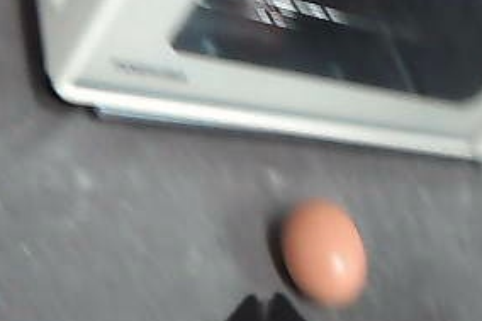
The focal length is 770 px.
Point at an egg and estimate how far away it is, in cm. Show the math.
Location: (323, 253)
Edge pixels: (299, 204), (348, 303)
Size in pixels = √((348 - 299)² + (303 - 204)²) = 110 px
Physical size ≈ 6.0 cm
Distance = focal length × physical size / size in pixels = 770 × 6.0 / 110 = 42.0 cm
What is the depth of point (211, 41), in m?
0.380
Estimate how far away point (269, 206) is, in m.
0.452
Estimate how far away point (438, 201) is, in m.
0.544
